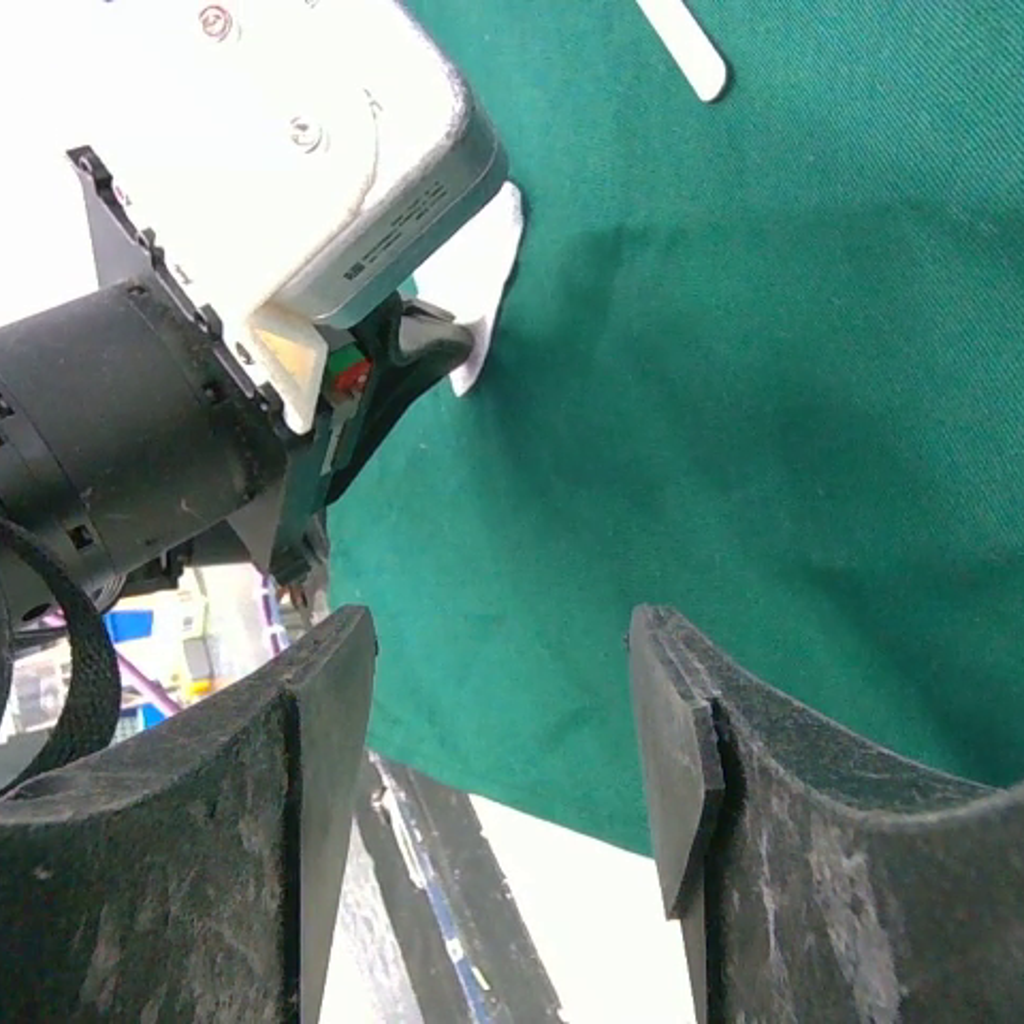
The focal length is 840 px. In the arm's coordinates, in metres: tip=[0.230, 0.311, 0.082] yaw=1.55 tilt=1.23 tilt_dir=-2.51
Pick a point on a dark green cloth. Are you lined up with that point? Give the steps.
Dark green cloth: pixel (850, 378)
Where the gripper would land if lowered vertically: (759, 593)
Gap right in the picture ≈ 0.024 m
Gap up in the picture ≈ 0.044 m
Picture right, in the arm's axes = (cos(yaw), sin(yaw)) = (cos(1.55), sin(1.55)) = (0.021, 1.000)
Picture up, in the arm's axes = (-sin(yaw), cos(yaw)) = (-1.000, 0.021)
Move = gap right × picture right + gap up × picture up = 0.024 × (0.021, 1.000) + 0.044 × (-1.000, 0.021) = (-0.043, 0.025) m
New position = tip + move = (0.230, 0.311) + (-0.043, 0.025) = (0.187, 0.336) m
Length of the move = √((-0.043)² + 0.025²) = 0.050 m
Lined up (within 0.02 m)? 0.050 ≥ 0.02, so no
